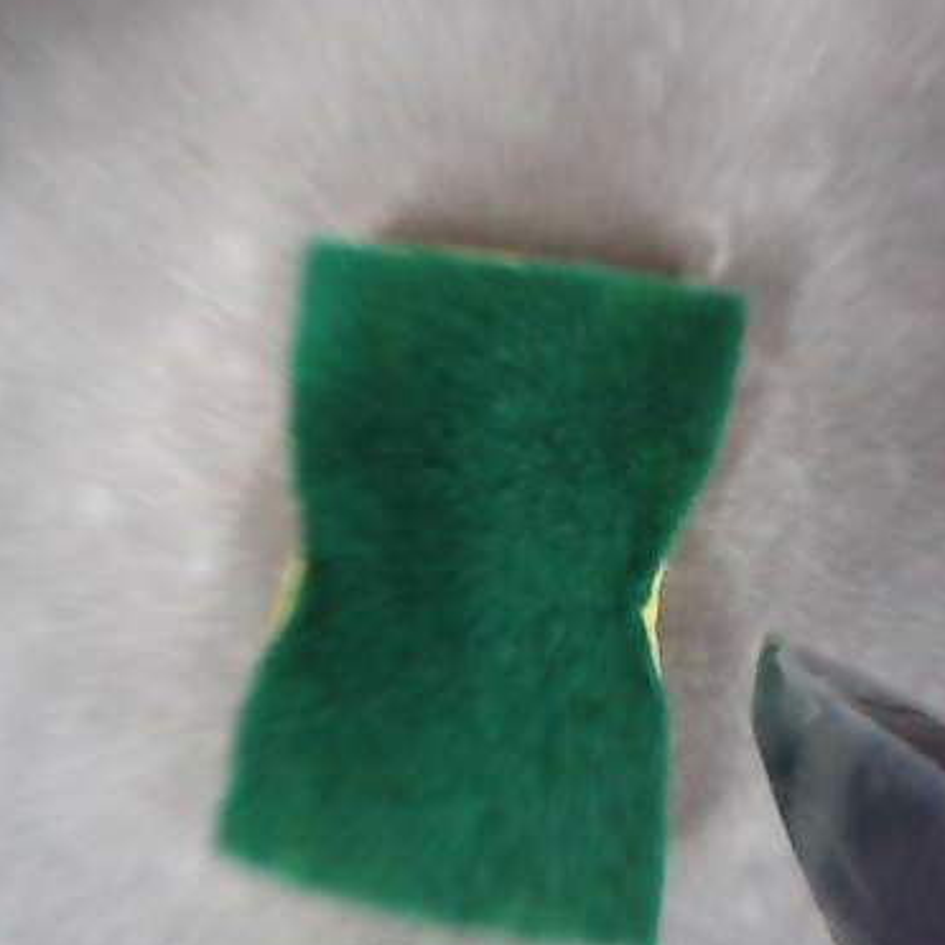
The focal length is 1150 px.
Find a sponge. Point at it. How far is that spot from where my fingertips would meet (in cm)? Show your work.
Where the fingertips would meet: at (360, 666), depth: about 13.4 cm
Sponge: at (482, 576), depth: about 17.1 cm
Ahead = object depth - fingertip depth = 17.1 - 13.4 = 3.7 cm
Right of the fingertips: about 1.8 cm
Down from the fingertips: about -0.6 cm
Straight-line distance = sqrt(ahead^2 + right^2 + down^2) = sqrt(3.7^2 + 1.8^2 + (-0.6)^2) = 4.2 cm
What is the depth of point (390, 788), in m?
0.17
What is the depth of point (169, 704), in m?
0.21
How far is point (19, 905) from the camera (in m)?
0.21
